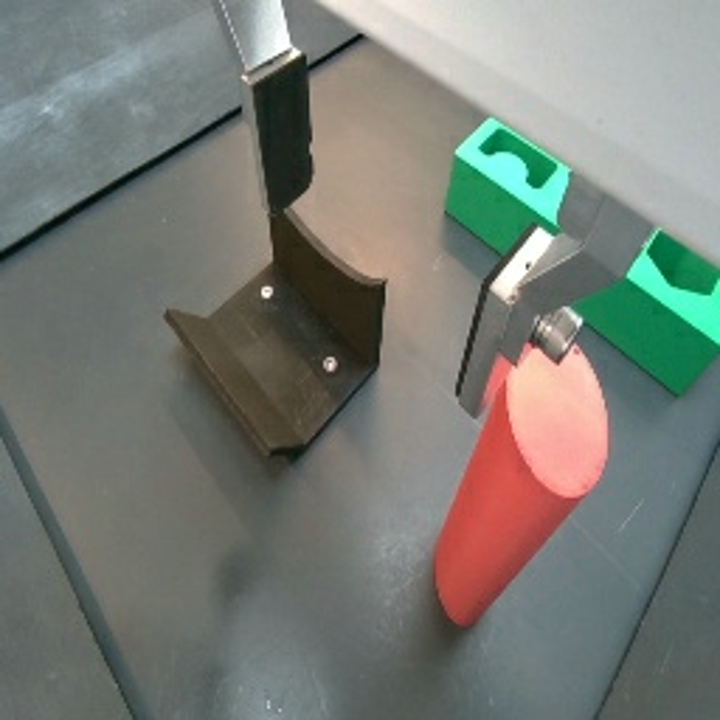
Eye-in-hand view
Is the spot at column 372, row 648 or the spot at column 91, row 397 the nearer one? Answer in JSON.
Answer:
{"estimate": "spot at column 372, row 648"}
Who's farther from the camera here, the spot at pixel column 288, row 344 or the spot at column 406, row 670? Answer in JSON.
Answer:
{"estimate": "spot at pixel column 288, row 344"}
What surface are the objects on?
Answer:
A smooth dark grey surface
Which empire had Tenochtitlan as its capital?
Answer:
Tenochtitlan was the capital of the Aztec Empire.
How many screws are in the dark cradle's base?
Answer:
There are two screws in its base.
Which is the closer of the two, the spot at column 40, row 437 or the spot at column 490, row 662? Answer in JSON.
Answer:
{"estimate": "spot at column 490, row 662"}
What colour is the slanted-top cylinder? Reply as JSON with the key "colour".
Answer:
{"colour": "red"}
